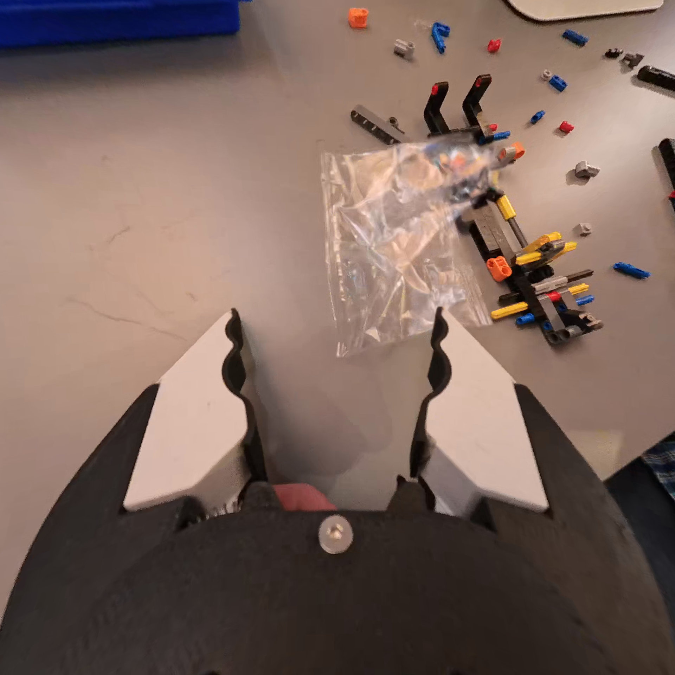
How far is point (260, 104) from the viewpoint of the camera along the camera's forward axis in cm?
19.5

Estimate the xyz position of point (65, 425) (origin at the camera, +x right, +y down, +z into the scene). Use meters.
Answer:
(-0.122, 0.040, 0.127)

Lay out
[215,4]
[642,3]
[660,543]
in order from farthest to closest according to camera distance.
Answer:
[642,3] > [215,4] > [660,543]

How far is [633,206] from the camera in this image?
0.226 metres

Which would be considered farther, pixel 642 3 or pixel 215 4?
pixel 642 3

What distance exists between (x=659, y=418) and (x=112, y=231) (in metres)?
0.341

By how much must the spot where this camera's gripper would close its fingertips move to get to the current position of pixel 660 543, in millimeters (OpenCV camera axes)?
(182, 132, 8)

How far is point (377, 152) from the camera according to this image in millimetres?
200

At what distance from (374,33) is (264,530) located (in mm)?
342

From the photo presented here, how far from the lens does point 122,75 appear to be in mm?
183

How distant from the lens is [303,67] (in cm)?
21.1

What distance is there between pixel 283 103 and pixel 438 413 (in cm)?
23.1

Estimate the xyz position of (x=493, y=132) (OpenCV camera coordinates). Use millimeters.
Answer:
(124, -163, 225)

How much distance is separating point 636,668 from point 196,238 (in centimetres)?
20.0

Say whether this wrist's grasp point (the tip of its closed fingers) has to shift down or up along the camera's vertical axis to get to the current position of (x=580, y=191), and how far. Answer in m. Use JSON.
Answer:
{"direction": "up", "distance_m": 0.099}

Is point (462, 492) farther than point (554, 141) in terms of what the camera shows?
No

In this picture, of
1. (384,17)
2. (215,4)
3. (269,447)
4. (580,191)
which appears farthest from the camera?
(384,17)

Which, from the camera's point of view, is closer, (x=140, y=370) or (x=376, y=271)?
(x=140, y=370)

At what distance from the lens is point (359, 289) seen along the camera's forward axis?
169 millimetres

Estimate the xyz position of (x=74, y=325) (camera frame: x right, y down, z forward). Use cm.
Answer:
(-12.9, -0.6, 13.9)

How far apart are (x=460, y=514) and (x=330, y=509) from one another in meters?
0.086

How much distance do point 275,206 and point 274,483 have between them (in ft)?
0.511

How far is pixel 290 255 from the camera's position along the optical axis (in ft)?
0.549

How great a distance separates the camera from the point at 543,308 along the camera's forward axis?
0.573 feet

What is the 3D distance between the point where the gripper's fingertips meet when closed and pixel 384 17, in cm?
27.6

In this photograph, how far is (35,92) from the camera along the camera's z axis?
6.67 inches

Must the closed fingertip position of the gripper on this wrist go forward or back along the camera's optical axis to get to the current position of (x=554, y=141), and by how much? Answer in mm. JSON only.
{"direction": "forward", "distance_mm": 81}
